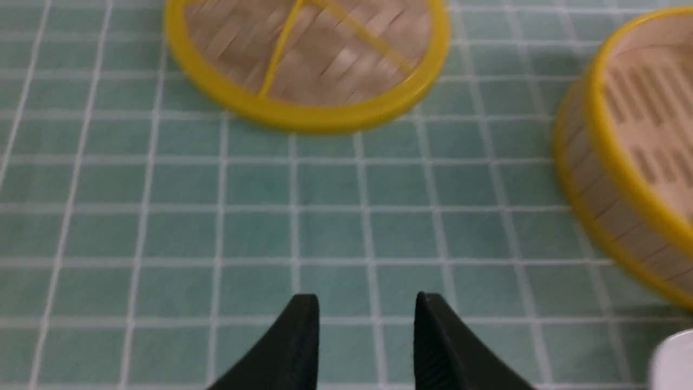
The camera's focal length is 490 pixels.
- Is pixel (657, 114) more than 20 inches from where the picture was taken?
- no
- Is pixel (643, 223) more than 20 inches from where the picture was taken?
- no
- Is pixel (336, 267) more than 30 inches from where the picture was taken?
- no
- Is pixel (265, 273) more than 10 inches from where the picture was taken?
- yes
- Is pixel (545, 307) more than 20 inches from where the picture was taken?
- no
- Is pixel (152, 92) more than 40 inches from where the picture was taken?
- no
